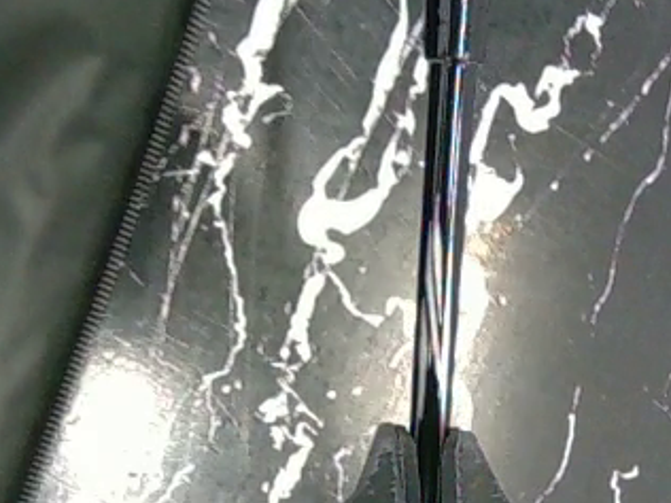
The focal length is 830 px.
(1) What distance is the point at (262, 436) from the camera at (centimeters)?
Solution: 25.3 centimeters
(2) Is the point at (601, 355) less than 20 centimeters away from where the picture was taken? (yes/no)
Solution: no
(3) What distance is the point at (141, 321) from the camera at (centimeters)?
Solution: 23.8 centimeters
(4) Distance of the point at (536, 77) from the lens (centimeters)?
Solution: 25.2 centimeters
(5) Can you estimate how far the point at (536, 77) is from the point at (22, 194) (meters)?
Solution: 0.147 meters
